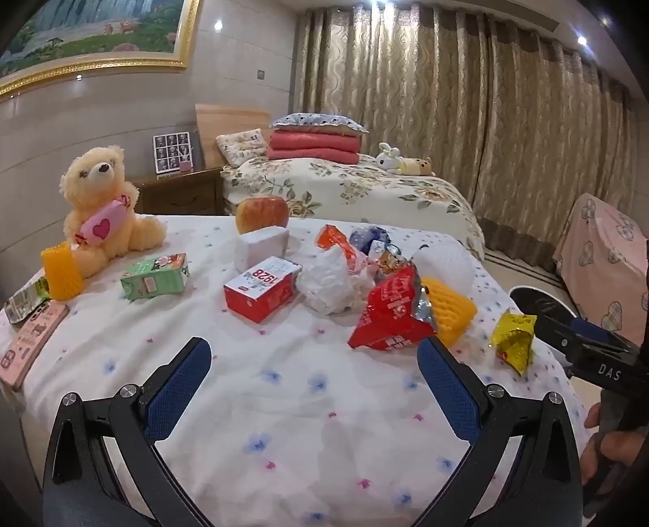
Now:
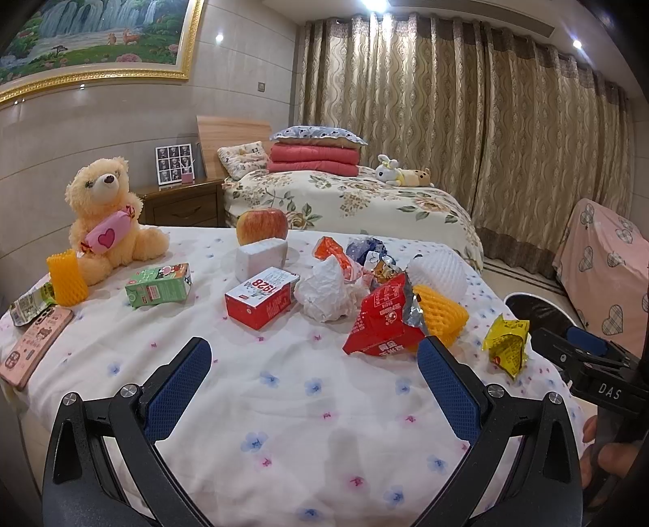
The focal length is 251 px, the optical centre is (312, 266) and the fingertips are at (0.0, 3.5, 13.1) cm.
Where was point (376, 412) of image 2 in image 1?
[383, 411]
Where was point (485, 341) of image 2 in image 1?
[493, 336]
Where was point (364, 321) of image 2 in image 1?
[371, 314]
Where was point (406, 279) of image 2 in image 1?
[414, 271]
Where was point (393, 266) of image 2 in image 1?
[399, 256]
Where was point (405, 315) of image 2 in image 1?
[413, 309]
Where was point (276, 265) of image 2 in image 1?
[276, 254]
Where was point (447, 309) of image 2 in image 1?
[455, 303]
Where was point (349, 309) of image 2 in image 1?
[354, 301]
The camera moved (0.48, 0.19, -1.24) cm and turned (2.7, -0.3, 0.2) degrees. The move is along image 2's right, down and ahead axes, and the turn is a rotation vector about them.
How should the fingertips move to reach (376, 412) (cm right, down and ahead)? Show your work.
Same point in image 1: (383, 411)
Lens distortion: significant, but it mostly cancels in the depth
Corrected for the turn = (383, 411) rotated by (-2.7, 0.3, -0.2) degrees = (387, 427)
Parallax in y = 427 - 412 = 15 px
Pixels from centre = 427 - 266 = 161 px
Depth = (focal length * move down - pixels from centre * move ahead) / parallax = (251 * 0.19 - 161 * (-1.24)) / 15 = (47.69 - (-199.64)) / 15 = 247.33 / 15 = 16.5 cm
Right of the camera ≈ 4.9 cm
Down from the camera ≈ 11.3 cm
Offset = (right, down, depth) - fingertips = (4.9, 11.3, 16.5) - (0.0, 3.5, 13.1) = (4.9, 7.8, 3.4) cm
Between the fingers? no
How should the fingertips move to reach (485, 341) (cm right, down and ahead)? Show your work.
Same point in image 1: (493, 336)
Lens distortion: too large to triangulate
Estimated depth ≈ 21.0 cm
Right of the camera ≈ 18.2 cm
Down from the camera ≈ 7.9 cm
Offset = (right, down, depth) - fingertips = (18.2, 7.9, 21.0) - (0.0, 3.5, 13.1) = (18.2, 4.4, 7.9) cm
Between the fingers? no
